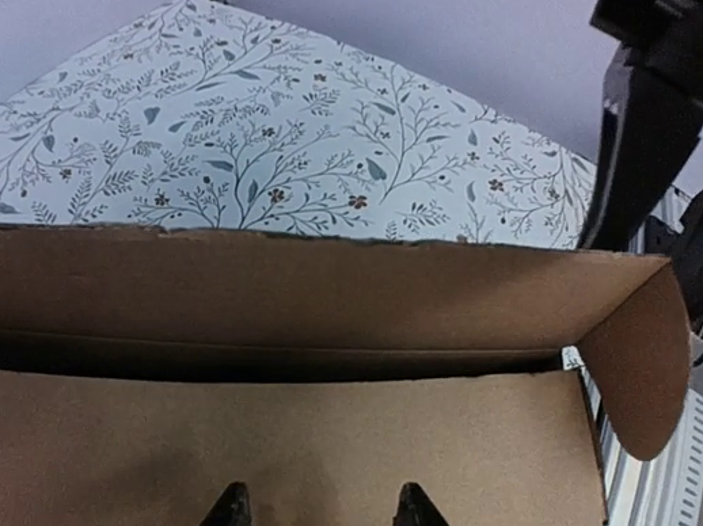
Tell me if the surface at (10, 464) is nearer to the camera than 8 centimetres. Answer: nope
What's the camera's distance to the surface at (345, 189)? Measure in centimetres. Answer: ~43.9 centimetres
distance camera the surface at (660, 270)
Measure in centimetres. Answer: ~11.9 centimetres
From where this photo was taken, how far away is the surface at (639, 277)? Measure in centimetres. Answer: ~12.2 centimetres
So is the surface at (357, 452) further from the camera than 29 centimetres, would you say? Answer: nope
